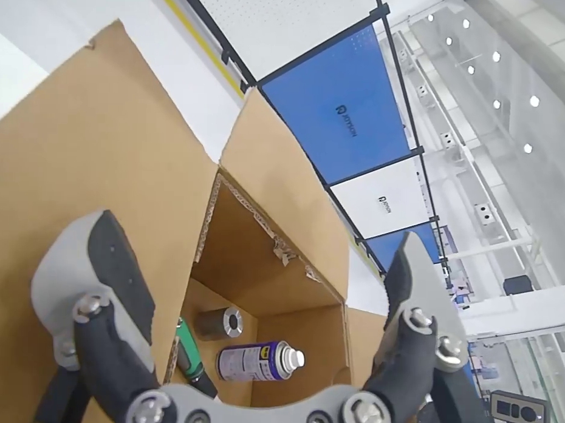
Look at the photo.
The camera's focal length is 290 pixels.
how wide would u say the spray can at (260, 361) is 0.043 metres
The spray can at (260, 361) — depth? 0.348 metres
